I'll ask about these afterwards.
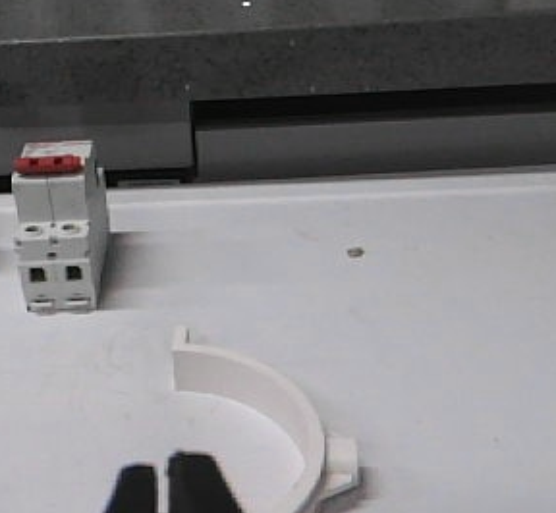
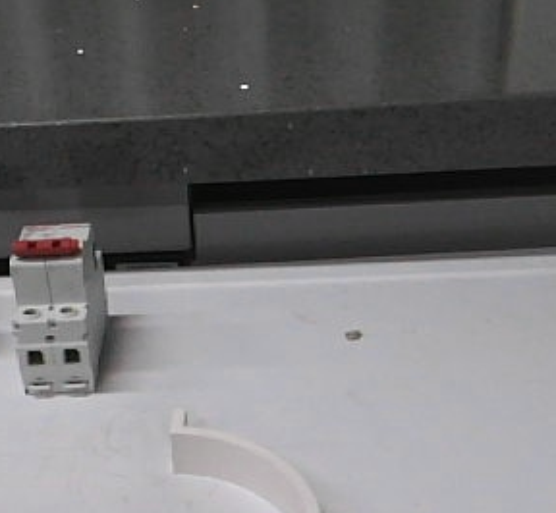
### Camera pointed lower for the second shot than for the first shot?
no

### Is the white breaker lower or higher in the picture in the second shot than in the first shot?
lower

